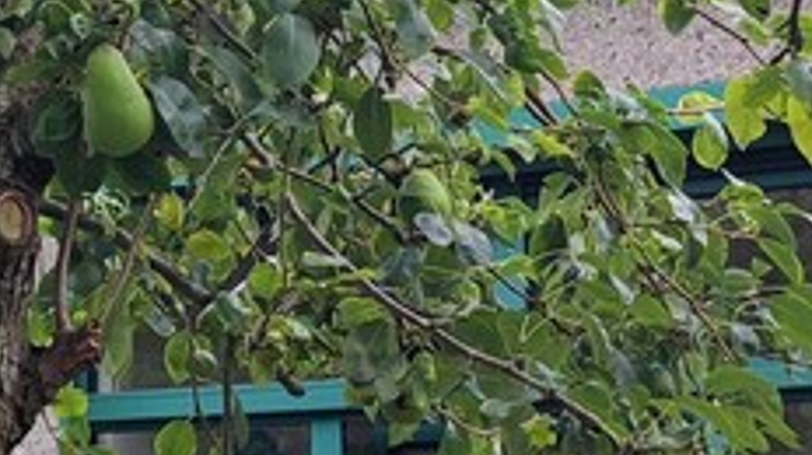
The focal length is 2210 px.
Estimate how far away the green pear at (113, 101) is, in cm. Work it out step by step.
Edge pixels: (110, 44), (120, 159)
Actual size ~ 9.7 cm
Size in the image = sqrt((120 - 110)**2 + (159 - 44)**2) = 115 px
Depth = focal length * actual size / size in the image = 2210 * 9.7 / 115 = 186.4 cm
